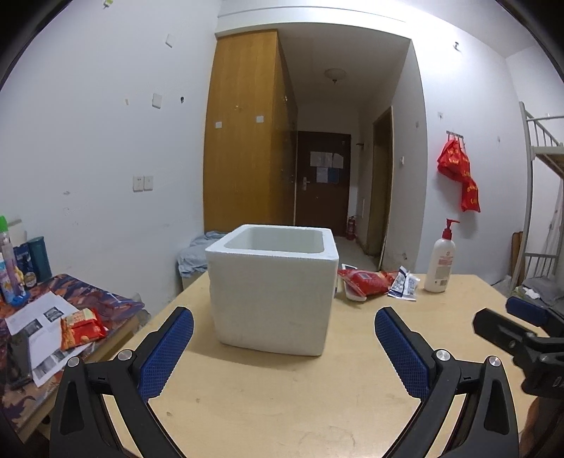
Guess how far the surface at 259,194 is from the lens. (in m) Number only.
1.71

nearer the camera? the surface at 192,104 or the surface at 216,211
surface at 192,104

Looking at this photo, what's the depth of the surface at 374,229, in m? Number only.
2.98

